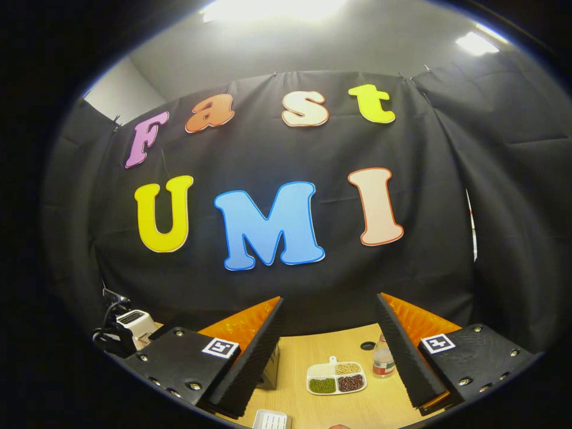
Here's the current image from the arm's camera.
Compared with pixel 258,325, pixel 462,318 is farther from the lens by 32 cm.
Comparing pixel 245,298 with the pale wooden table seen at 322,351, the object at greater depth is pixel 245,298.
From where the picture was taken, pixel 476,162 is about 40 cm away.
